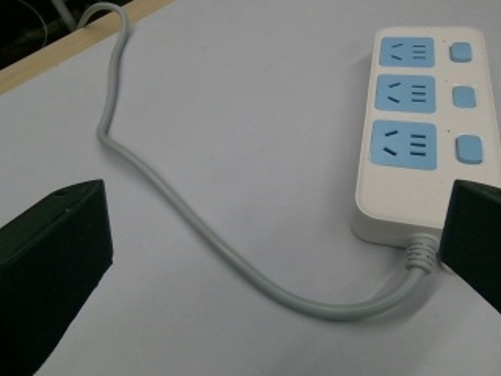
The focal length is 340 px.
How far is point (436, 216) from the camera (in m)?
0.164
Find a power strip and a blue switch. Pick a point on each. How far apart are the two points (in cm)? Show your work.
Power strip: at (431, 137), depth ≈ 18.9 cm
Blue switch: at (468, 143), depth ≈ 18.1 cm
Offset across the image ≈ 1.7 cm
Depth offset = 18.9 − 18.1 = 0.8 cm
Straight-line distance = √(offset across the image² + depth offset²) = √(1.7² + 0.8²) = 1.9 cm
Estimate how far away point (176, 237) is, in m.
0.215
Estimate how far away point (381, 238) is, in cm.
18.2
